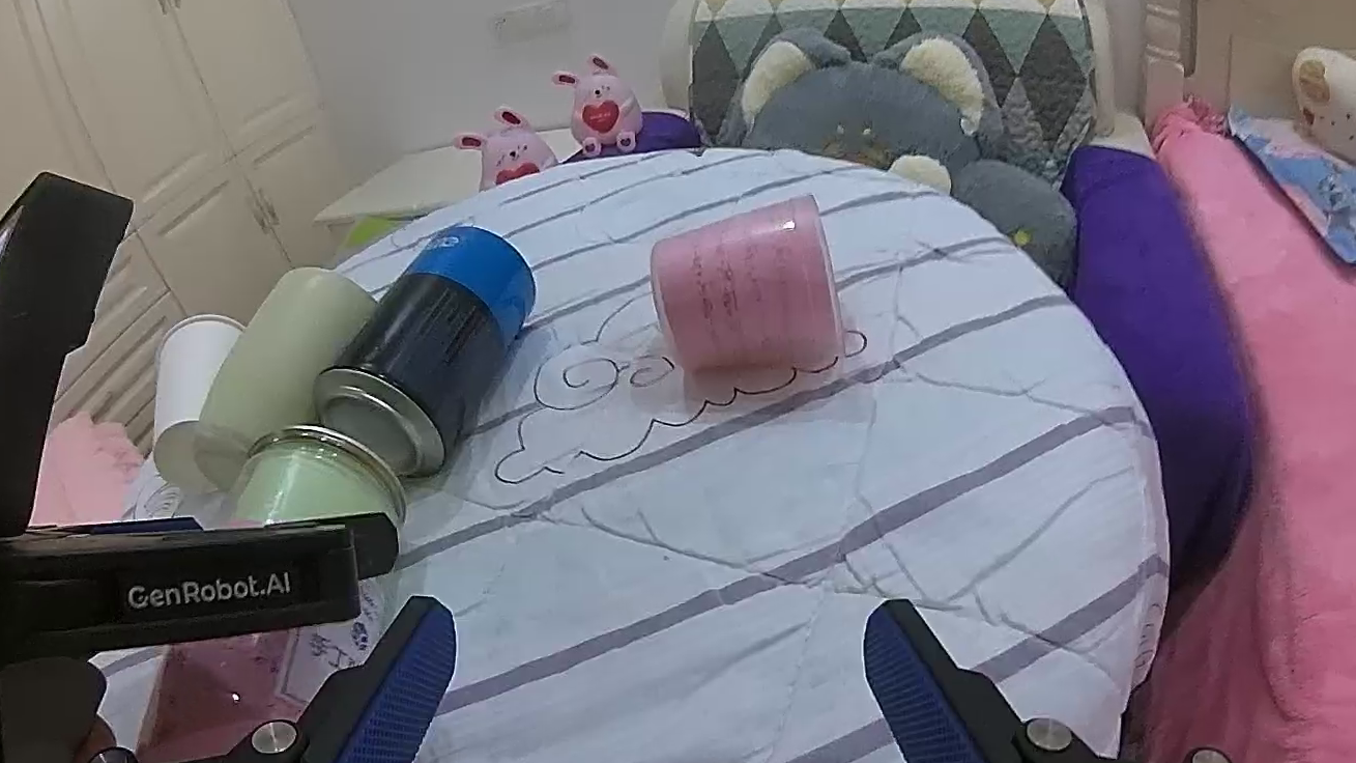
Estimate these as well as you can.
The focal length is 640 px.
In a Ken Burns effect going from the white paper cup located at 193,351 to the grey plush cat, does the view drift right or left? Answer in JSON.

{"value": "right"}

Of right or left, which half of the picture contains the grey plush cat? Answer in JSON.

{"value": "right"}

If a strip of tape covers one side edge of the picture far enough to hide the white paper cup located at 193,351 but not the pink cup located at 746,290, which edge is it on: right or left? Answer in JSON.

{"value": "left"}

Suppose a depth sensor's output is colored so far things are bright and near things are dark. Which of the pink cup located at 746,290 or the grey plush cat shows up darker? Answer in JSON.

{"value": "the pink cup"}

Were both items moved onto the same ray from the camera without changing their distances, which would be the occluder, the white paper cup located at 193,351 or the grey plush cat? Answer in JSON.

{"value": "the white paper cup"}

